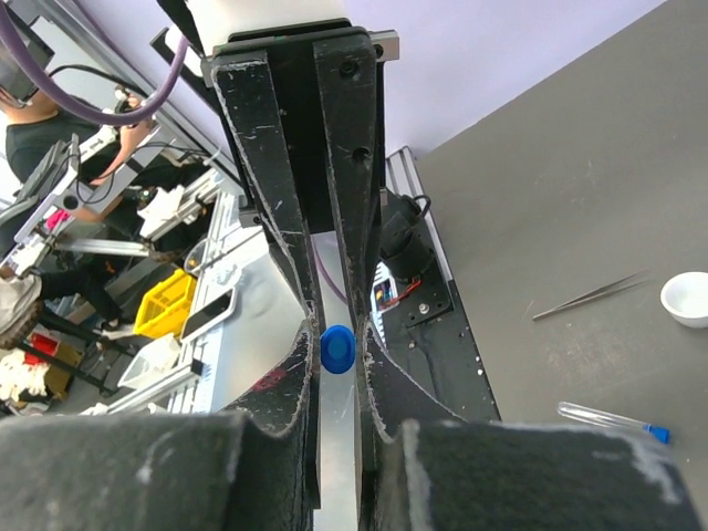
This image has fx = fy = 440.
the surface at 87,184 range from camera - 73.6 cm
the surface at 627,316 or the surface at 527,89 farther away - the surface at 527,89
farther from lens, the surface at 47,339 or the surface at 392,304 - the surface at 47,339
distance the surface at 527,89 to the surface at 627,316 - 49.6 cm
